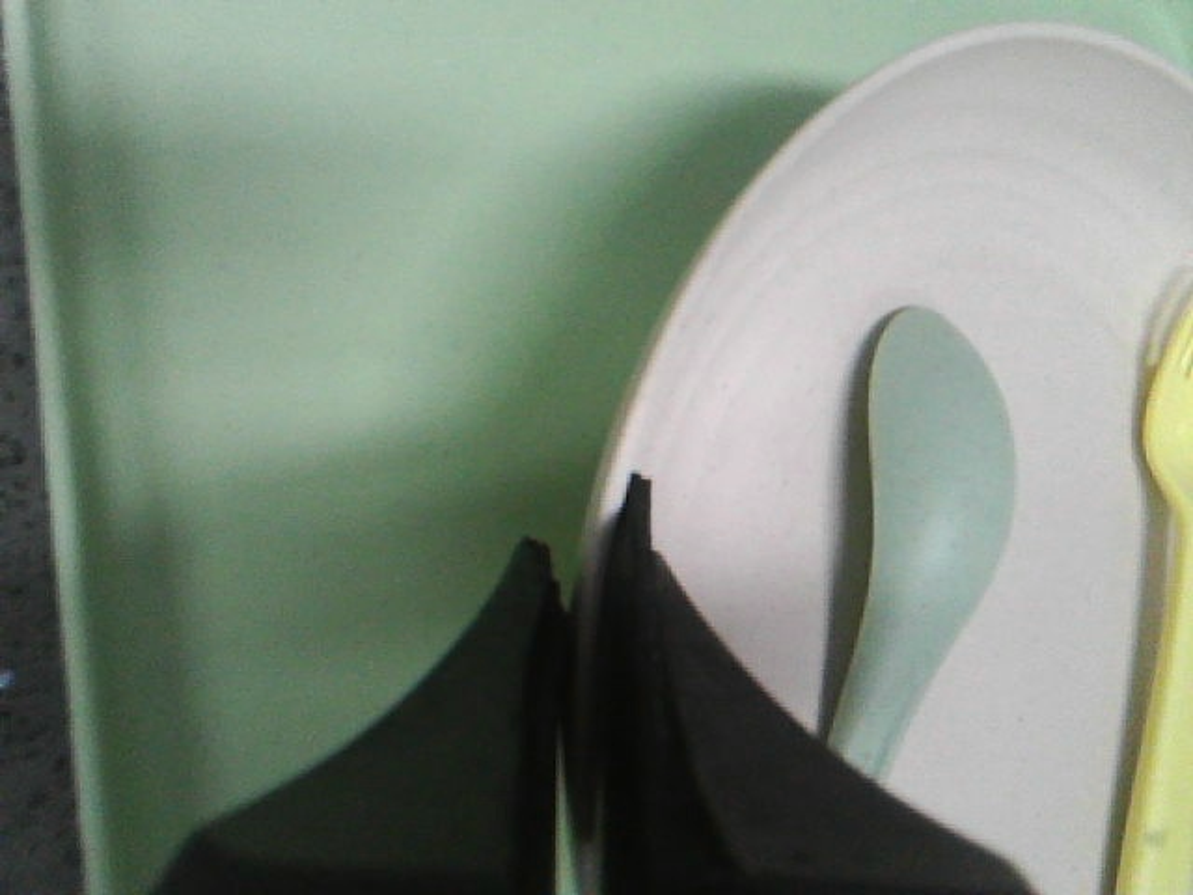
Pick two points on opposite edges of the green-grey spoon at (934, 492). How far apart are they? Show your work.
True size ≈ 8.2 cm
Edges: (910, 718), (953, 327)
Size in pixels = sqrt((953 - 910)^2 + (718 - 327)^2) = 393 px
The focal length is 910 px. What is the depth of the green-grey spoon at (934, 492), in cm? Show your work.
Depth = focal length * true size / size in pixels = 910 * 8.2 / 393 = 19.0 cm
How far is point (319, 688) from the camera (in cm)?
15.4
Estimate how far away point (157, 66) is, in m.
0.155
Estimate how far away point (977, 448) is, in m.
0.195
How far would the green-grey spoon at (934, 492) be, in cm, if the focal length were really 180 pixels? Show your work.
Depth = focal length * true size / size in pixels = 180 * 8.2 / 393 = 3.8 cm
